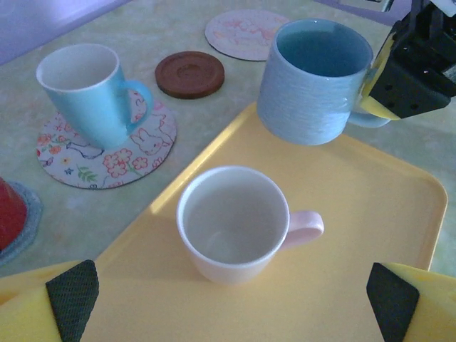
[request] To pick up the white cup at (231, 224), how wide is it across in centimeters? Just the number.
[reply] 8.2
[request] What is the Euclidean distance between the counter at (143, 21) and the blue cup at (313, 81) in centimeters? Just the number.
[reply] 44.9
[request] Between the blue cup at (313, 81) and the yellow tray at (385, 206), which is at greater depth?
[reply] yellow tray
[request] Tell me the distance between the camera and the white cup at (231, 224). Measure in centimeters. Just the number.
[reply] 28.8
[request] Compute the depth of the brown coaster at (190, 75) in camera coordinates. Measure in centimeters. Just the number.
[reply] 44.1
